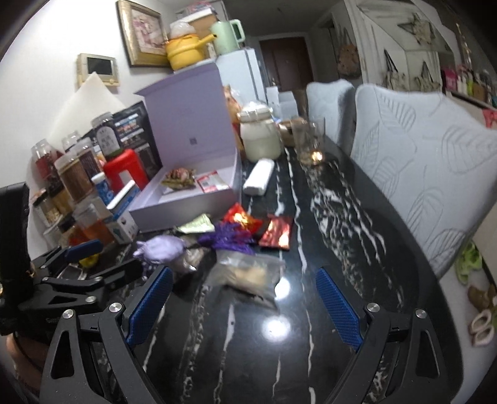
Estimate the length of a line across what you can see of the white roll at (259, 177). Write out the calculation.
True size ≈ 4.5 cm
Edges: (250, 173), (269, 181)
Size in pixels = sqrt((269 - 250)^2 + (181 - 173)^2) = 21 px
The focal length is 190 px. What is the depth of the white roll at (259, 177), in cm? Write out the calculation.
Distance = focal length * true size / size in pixels = 190 * 4.5 / 21 = 40.7 cm
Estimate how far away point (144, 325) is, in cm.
6.9
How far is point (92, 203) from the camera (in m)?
0.283
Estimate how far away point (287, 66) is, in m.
2.892
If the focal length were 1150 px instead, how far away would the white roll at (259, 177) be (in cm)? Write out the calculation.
Distance = focal length * true size / size in pixels = 1150 * 4.5 / 21 = 246.4 cm
